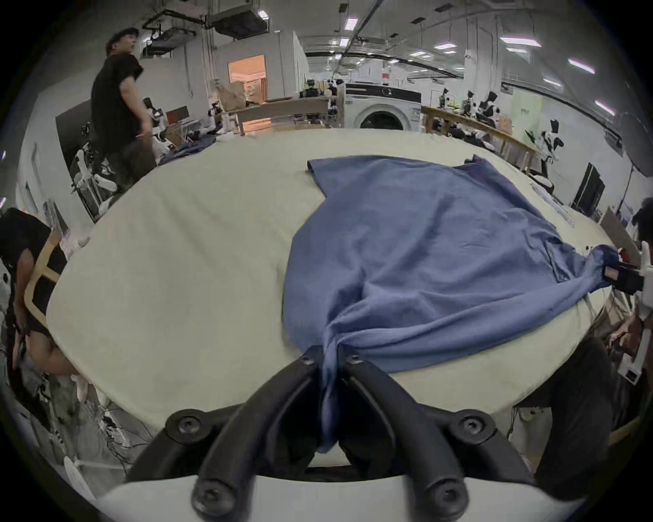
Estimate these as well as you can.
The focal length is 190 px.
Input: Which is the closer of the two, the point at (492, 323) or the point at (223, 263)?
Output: The point at (492, 323).
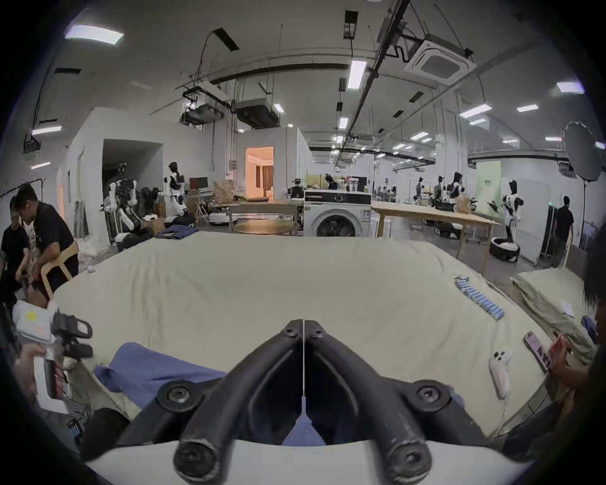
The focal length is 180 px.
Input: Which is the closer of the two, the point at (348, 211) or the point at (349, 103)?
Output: The point at (348, 211).
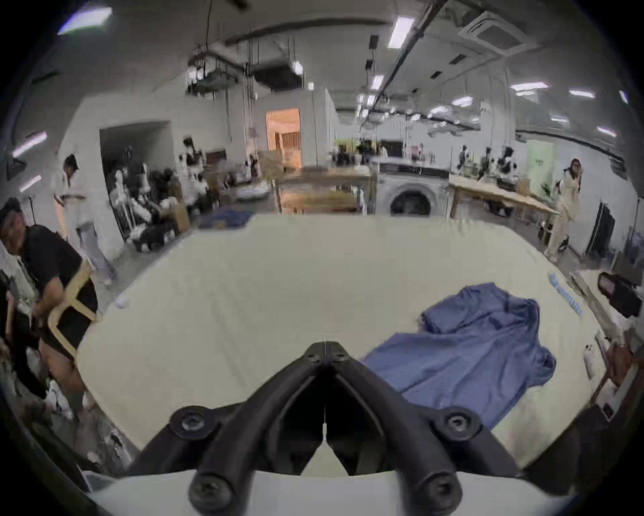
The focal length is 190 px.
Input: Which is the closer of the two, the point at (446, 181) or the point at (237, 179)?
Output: The point at (446, 181).
